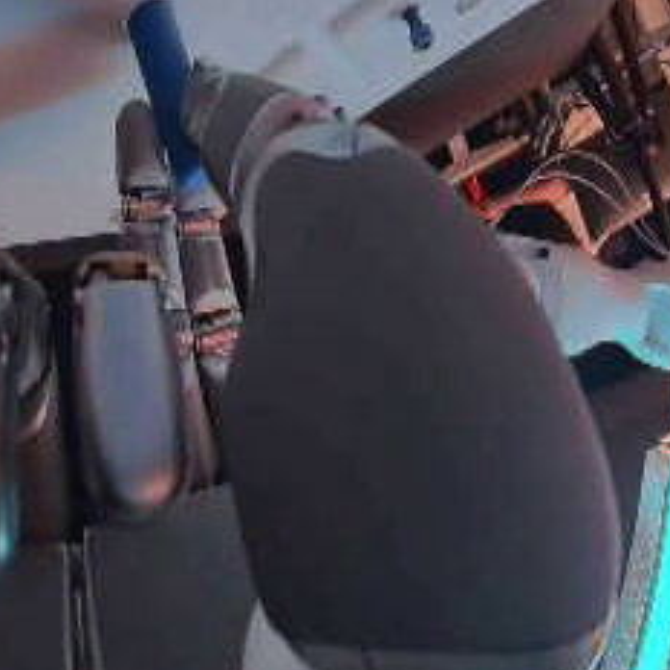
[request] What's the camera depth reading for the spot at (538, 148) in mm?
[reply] 1340
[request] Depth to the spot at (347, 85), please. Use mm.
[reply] 245
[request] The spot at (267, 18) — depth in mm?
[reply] 146
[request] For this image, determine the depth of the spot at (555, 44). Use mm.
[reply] 405
